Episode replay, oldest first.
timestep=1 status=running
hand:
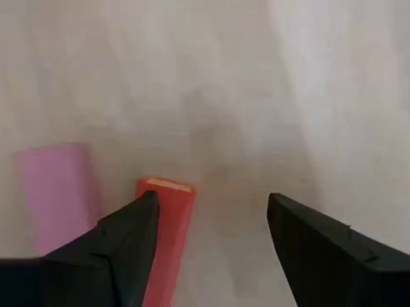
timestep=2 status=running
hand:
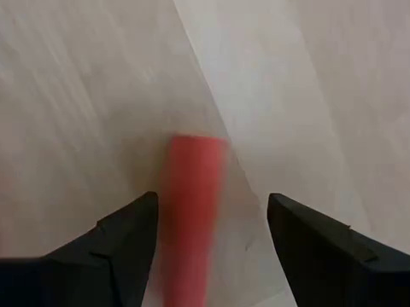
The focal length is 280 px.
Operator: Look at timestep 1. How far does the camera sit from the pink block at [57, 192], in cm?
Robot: Maybe 11.3 centimetres.
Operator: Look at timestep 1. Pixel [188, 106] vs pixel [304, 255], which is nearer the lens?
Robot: I'd say pixel [304, 255].
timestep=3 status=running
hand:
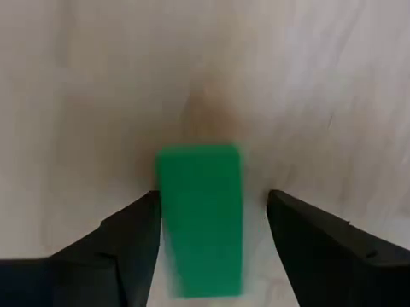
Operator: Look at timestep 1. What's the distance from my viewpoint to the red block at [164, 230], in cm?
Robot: It's 10.8 centimetres away.
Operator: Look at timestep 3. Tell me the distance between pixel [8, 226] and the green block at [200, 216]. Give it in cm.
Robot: Just about 9.1 centimetres.
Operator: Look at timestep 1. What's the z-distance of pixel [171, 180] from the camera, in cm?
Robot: Its depth is about 11.7 centimetres.
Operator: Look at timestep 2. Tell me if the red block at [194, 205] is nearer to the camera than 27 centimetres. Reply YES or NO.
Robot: YES
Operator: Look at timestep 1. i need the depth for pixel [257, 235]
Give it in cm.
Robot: Close to 12.1 centimetres.
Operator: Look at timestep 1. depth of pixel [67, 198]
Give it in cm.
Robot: About 11.3 centimetres from the camera.
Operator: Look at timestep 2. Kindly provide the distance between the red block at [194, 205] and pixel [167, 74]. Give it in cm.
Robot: Roughly 5.7 centimetres.
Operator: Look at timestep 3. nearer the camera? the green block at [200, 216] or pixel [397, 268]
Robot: It's pixel [397, 268].
